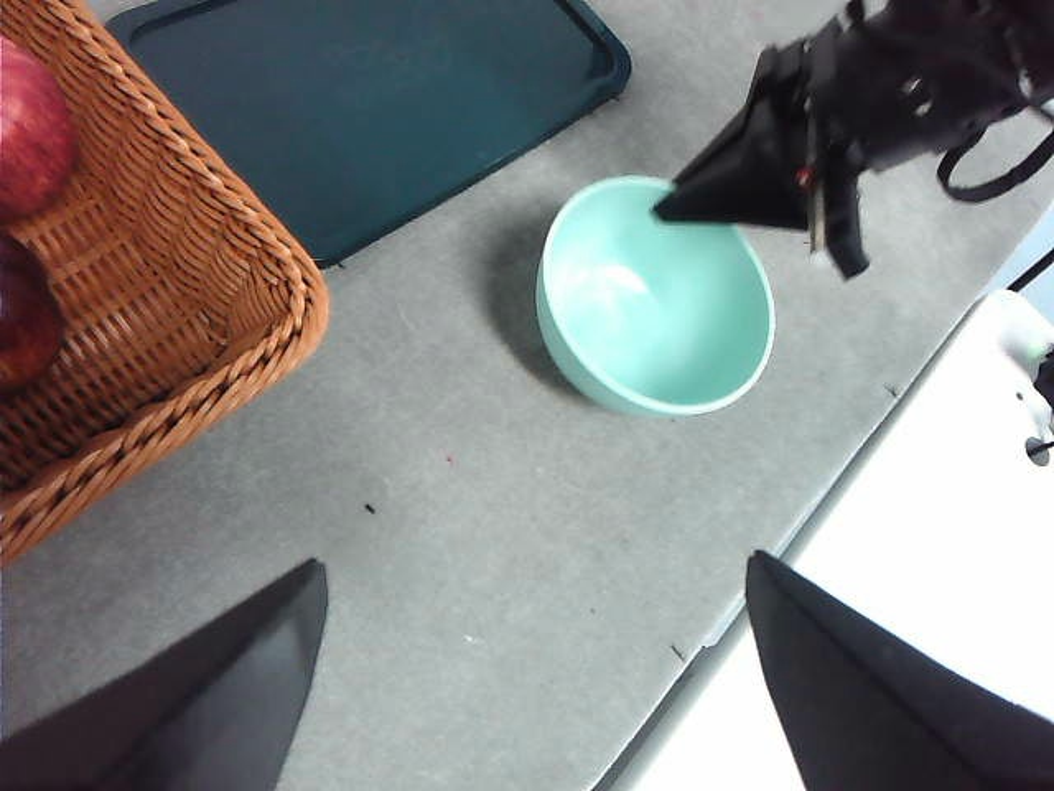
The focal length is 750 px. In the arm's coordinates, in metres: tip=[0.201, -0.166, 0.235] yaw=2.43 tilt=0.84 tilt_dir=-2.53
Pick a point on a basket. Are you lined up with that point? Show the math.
Basket: at (149, 330)
Spot straight below the gripper: (406, 686)
Gap right in the image ≈ -0.122 m
Gap up in the image ≈ 0.138 m
Image right, in the arm's axes = (cos(yaw), sin(yaw)) = (cos(2.43), sin(2.43)) = (-0.757, 0.653)
Image up, in the arm's axes = (-sin(yaw), cos(yaw)) = (-0.653, -0.757)
Move = gap right * image right + gap up * image up = -0.122 * (-0.757, 0.653) + 0.138 * (-0.653, -0.757) = (0.002, -0.184) m
Target = tip + move = (0.201, -0.166) + (0.002, -0.184) = (0.203, -0.350) m
Distance to move = sqrt(0.002^2 + (-0.184)^2) = 0.184 m
Lined up (within 0.02 m)? 0.184 >= 0.02, so no
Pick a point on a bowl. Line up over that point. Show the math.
Bowl: at (659, 313)
Spot straight below the gripper: (406, 686)
Gap right in the image ≈ 0.124 m
Gap up in the image ≈ 0.196 m
Image right, in the arm's axes = (cos(yaw), sin(yaw)) = (cos(2.43), sin(2.43)) = (-0.757, 0.653)
Image up, in the arm's axes = (-sin(yaw), cos(yaw)) = (-0.653, -0.757)
Move = gap right * image right + gap up * image up = 0.124 * (-0.757, 0.653) + 0.196 * (-0.653, -0.757) = (-0.222, -0.067) m
Target = tip + move = (0.201, -0.166) + (-0.222, -0.067) = (-0.021, -0.233) m
Distance to move = sqrt((-0.222)^2 + (-0.067)^2) = 0.232 m
Lined up before the move (within 0.02 m)? 0.232 >= 0.02, so no
